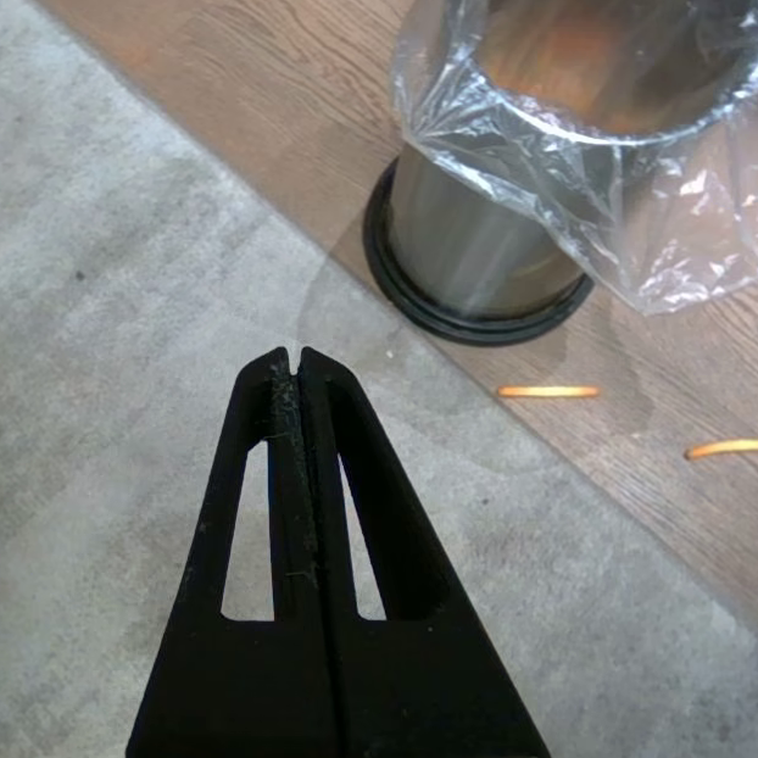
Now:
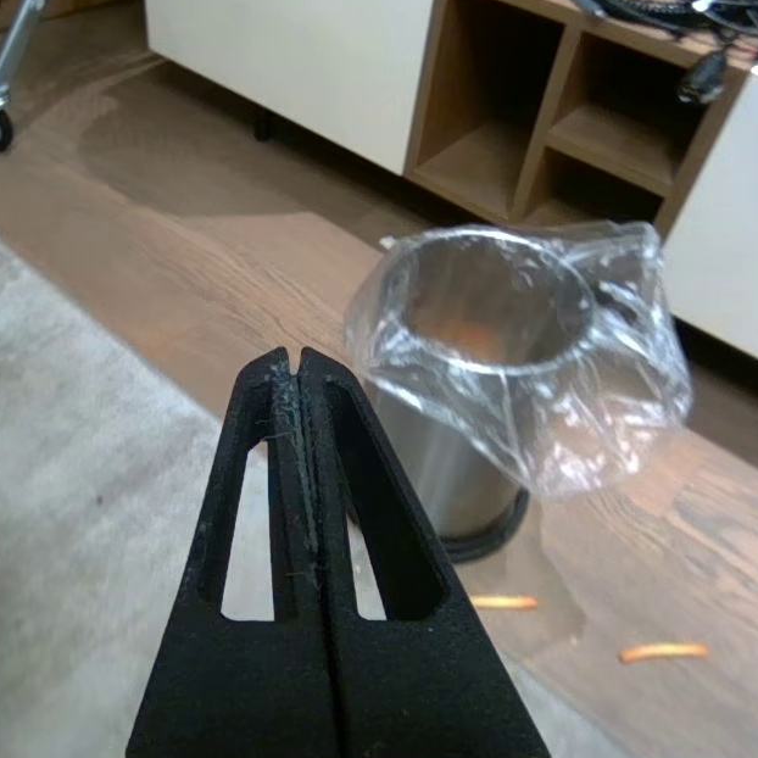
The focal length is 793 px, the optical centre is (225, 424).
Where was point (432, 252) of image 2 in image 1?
out of view
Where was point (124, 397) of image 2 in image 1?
[100, 133]
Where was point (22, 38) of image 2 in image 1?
out of view
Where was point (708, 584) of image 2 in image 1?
out of view
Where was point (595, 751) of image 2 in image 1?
[644, 559]
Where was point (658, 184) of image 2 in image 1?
out of view
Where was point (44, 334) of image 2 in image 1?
out of view
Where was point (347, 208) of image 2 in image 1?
out of view
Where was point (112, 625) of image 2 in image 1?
[106, 430]
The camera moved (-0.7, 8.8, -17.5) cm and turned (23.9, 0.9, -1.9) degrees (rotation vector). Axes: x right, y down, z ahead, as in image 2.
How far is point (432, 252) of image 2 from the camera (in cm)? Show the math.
Match in image 1: out of view, so can't triangulate
Estimated depth: about 80.4 cm
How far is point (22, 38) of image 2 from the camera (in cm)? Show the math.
Match in image 1: out of view, so can't triangulate
Estimated depth: about 134.3 cm
